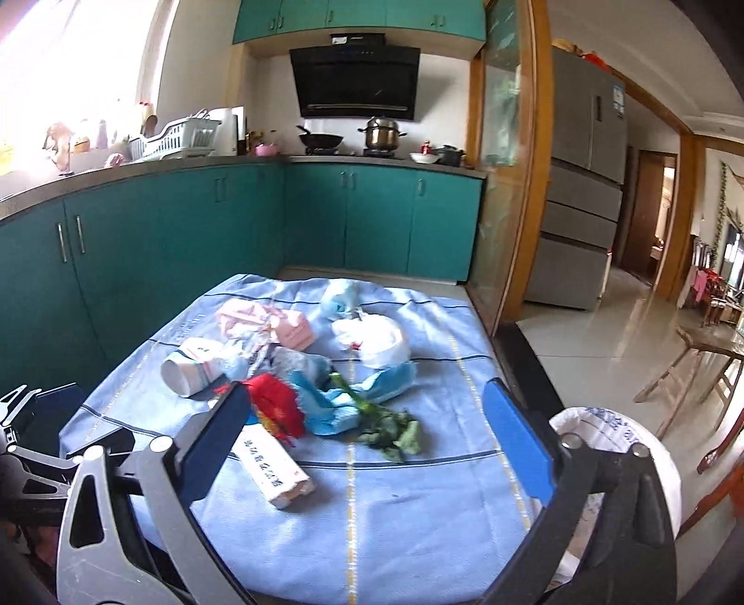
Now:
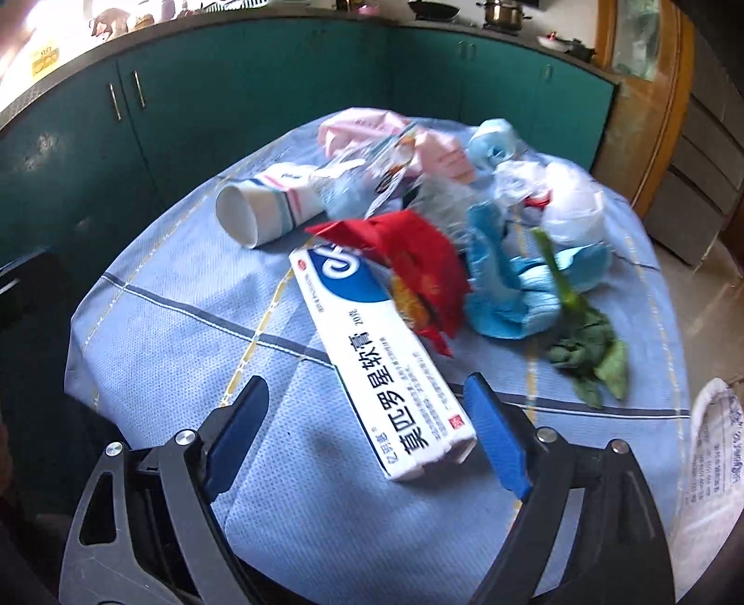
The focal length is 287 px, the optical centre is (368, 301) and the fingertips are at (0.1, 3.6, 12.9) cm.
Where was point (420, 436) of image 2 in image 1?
[280, 481]
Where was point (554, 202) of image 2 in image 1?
[363, 346]
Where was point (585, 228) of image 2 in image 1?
[389, 356]
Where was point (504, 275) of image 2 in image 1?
[320, 402]
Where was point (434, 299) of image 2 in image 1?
[281, 419]
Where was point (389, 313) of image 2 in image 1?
[260, 429]
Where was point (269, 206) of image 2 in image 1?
[193, 373]
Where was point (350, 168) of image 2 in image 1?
[235, 353]
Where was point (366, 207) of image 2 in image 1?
[247, 371]
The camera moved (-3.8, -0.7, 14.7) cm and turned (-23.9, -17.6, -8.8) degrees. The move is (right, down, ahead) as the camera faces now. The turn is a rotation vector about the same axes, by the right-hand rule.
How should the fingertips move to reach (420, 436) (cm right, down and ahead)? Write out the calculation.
In image 1: (280, 481)
Lens distortion: too large to triangulate
Depth by eye ≈ 10.1 cm
Right of the camera ≈ 2.0 cm
Down from the camera ≈ 5.2 cm
Offset = (right, down, depth) − fingertips = (2.0, 5.2, 10.1) − (0.1, 3.6, 12.9) = (1.9, 1.6, -2.8) cm
Would closing now pinch that exact spot? maybe
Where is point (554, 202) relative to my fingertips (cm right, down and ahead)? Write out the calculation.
In image 1: (363, 346)
Lens distortion: too large to triangulate
Depth by eye ≈ 17.5 cm
Right of the camera ≈ 14.2 cm
Down from the camera ≈ -7.6 cm
Offset = (right, down, depth) − fingertips = (14.2, -7.6, 17.5) − (0.1, 3.6, 12.9) = (14.1, -11.2, 4.6) cm
Would closing now pinch that exact spot? no
